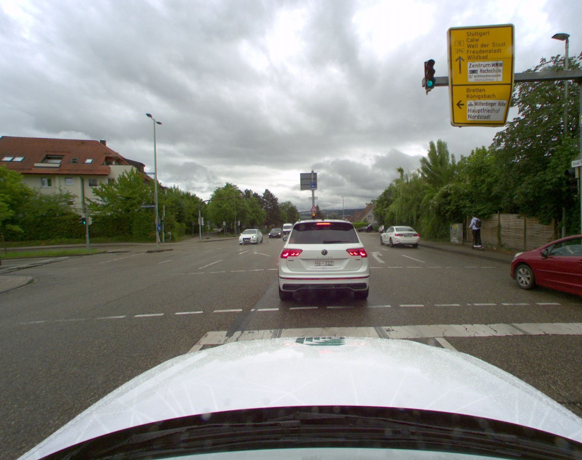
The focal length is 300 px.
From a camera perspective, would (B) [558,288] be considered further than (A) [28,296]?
No

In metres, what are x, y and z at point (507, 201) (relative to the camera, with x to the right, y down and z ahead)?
(10.58, -1.37, 13.75)

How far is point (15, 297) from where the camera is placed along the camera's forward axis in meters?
8.69

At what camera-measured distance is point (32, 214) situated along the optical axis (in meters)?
35.2

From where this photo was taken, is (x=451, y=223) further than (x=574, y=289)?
Yes

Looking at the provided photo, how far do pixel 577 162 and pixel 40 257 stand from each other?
3174 cm

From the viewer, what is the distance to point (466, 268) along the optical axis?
1002 centimetres

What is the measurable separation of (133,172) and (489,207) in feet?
122

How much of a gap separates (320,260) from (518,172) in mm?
11209

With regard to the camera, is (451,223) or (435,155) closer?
(451,223)

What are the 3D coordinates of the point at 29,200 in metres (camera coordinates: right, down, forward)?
(-28.58, -3.24, 35.79)

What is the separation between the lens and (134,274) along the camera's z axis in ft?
39.2

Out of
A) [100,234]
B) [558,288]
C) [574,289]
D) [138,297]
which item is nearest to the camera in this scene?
[574,289]

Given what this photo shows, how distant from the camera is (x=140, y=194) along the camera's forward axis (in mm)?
36427

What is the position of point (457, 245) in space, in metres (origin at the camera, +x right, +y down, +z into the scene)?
(10.61, 0.98, 18.15)

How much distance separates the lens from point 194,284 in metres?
8.73

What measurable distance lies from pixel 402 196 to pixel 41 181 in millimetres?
44969

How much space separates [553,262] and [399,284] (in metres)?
3.27

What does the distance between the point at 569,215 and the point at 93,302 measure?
15906 millimetres

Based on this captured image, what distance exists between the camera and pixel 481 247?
15.3 m

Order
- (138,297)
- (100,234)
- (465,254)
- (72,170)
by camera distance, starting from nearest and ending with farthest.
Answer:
(138,297) → (465,254) → (100,234) → (72,170)

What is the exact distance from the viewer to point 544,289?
20.1 feet

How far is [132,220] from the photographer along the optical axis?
3603cm
